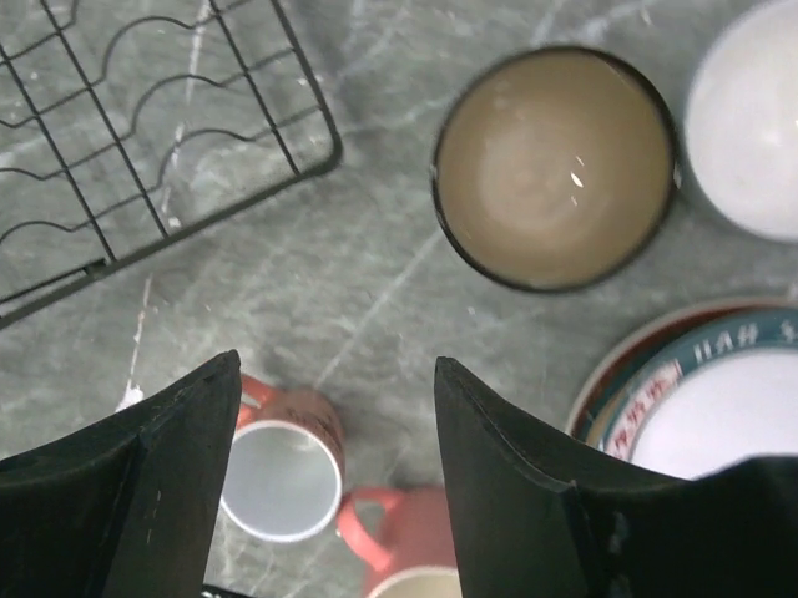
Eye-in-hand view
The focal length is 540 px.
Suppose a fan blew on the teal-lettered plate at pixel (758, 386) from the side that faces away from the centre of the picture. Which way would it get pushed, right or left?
left

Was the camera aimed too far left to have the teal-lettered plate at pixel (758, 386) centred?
yes

